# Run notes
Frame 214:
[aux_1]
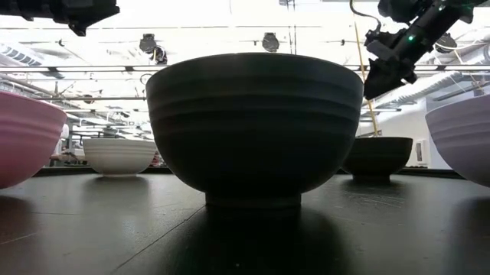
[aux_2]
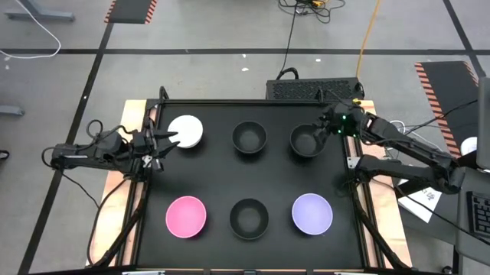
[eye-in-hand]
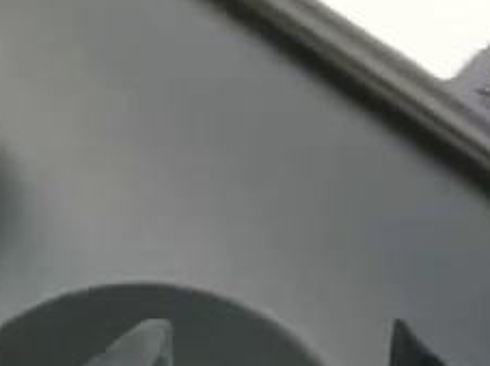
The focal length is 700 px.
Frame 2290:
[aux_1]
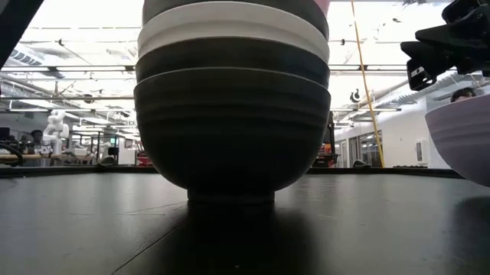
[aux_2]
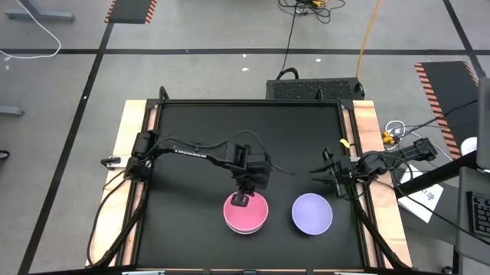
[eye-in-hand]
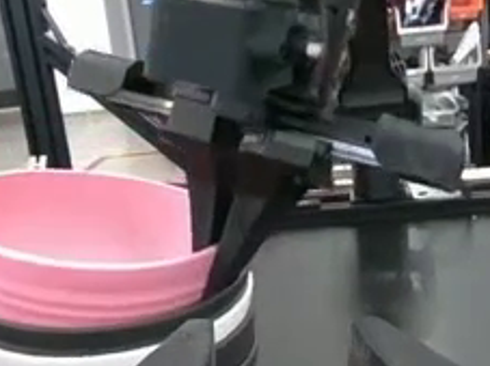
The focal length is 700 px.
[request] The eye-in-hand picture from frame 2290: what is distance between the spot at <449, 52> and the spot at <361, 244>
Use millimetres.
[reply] 1696
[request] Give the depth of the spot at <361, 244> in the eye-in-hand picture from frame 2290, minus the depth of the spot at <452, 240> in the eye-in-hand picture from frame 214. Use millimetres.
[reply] 396
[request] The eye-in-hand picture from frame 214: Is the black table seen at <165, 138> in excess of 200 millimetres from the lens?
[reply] yes
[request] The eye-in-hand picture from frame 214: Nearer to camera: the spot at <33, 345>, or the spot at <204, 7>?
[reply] spot at <33, 345>
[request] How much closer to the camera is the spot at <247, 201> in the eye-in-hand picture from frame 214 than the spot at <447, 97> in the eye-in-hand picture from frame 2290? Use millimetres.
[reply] 1965
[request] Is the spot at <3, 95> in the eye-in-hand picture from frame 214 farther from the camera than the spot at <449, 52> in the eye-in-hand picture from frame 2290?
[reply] no
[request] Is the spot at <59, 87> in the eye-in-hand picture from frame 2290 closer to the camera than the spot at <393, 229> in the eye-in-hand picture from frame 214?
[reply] no
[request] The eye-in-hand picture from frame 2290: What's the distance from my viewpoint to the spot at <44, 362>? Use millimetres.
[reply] 285
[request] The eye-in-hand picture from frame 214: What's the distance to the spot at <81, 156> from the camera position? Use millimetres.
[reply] 335
